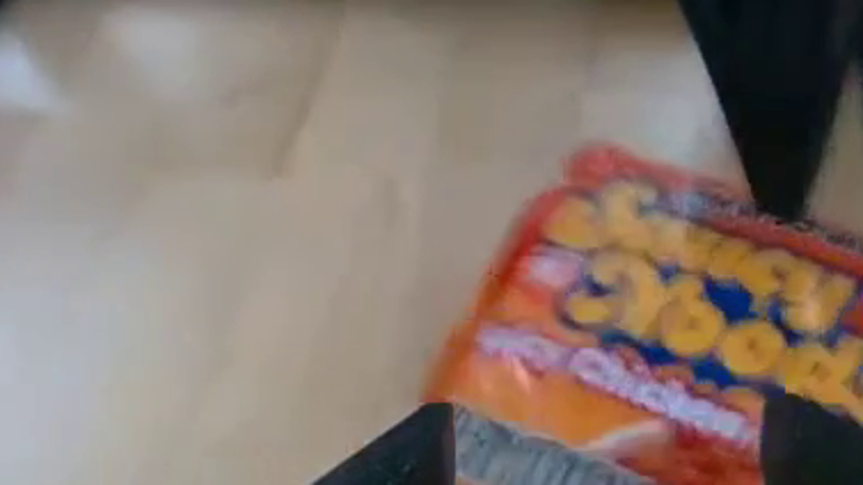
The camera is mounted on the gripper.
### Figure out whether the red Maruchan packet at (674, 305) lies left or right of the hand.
From what I can see, right.

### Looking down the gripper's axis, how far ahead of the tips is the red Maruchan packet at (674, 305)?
68 mm in the pointing direction.

